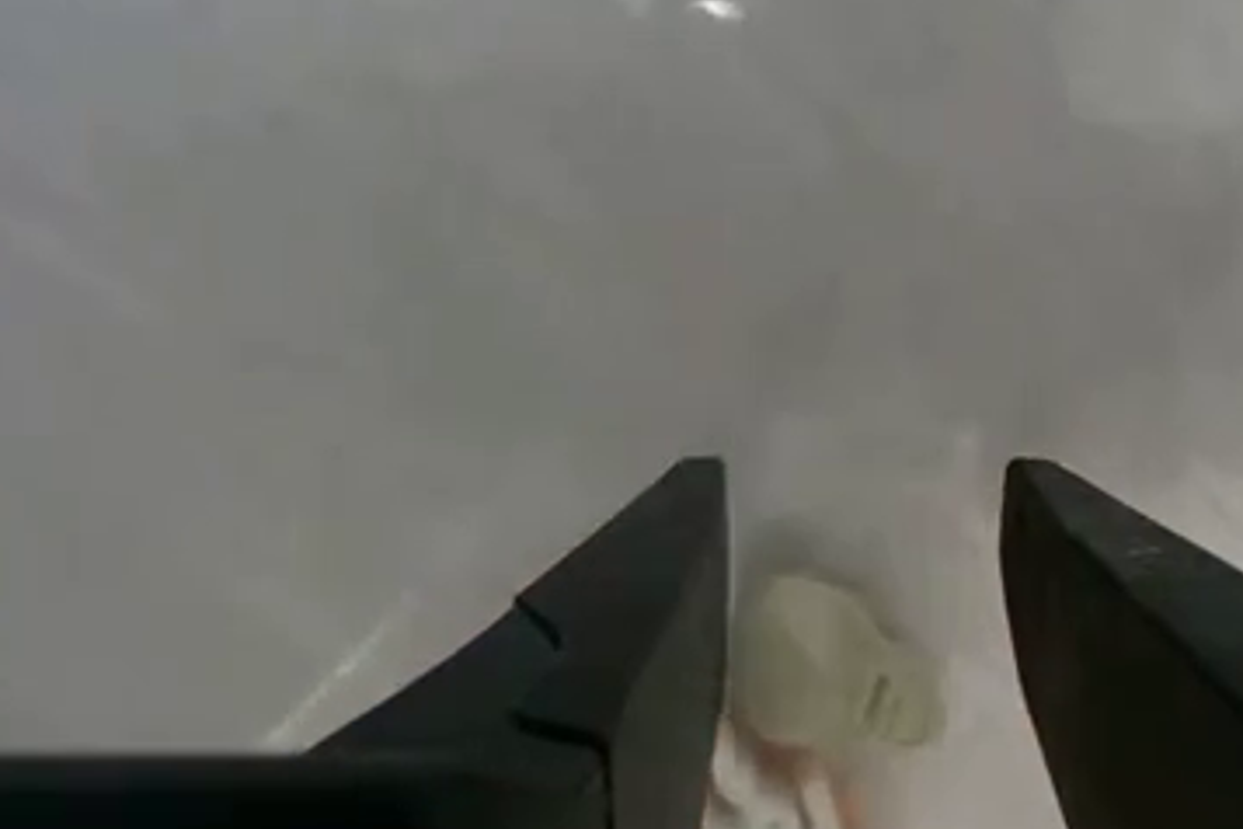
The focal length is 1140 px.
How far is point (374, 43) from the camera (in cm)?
10.8
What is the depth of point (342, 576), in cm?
12.8
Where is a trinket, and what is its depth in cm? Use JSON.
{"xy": [837, 667], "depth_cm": 12.0}
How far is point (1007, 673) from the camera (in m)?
0.126
